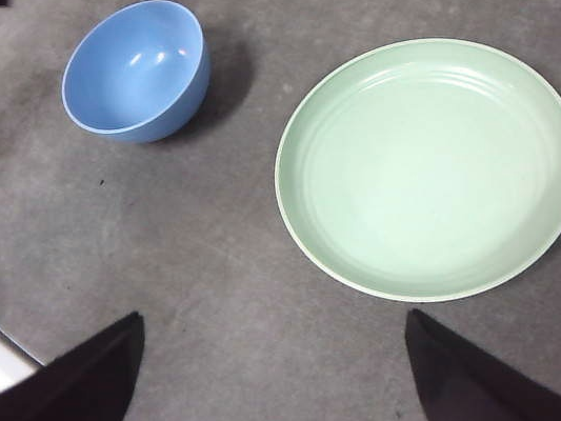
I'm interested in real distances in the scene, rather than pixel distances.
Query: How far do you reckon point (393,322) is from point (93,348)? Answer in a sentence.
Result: It comes to 0.251 m.
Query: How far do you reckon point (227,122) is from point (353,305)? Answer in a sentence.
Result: It comes to 0.196 m.
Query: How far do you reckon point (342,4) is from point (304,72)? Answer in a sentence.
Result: It comes to 0.076 m.
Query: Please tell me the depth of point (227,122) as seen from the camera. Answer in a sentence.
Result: It's about 0.420 m away.
